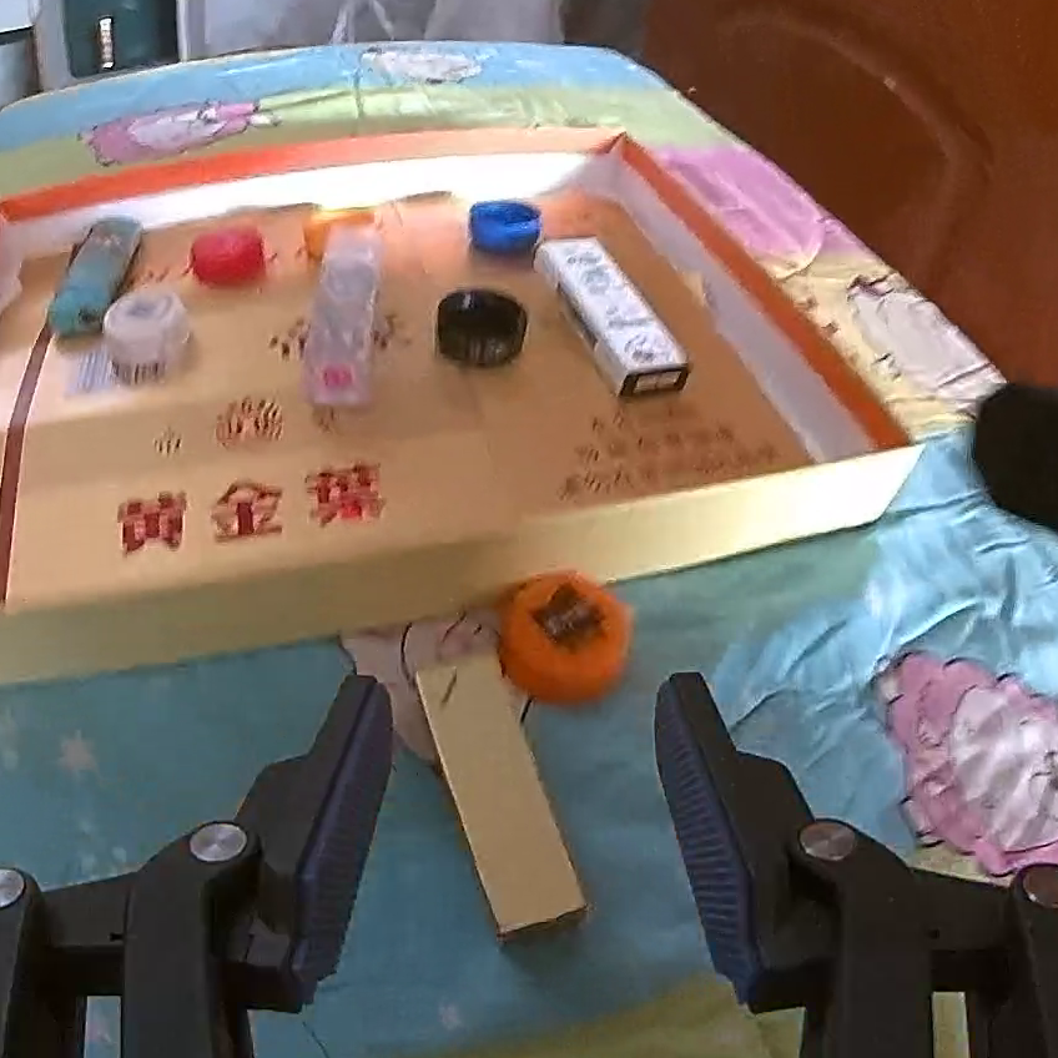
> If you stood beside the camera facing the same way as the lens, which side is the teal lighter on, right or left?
left
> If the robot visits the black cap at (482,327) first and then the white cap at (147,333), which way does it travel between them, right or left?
left
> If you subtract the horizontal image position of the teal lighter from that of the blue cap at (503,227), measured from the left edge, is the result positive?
yes
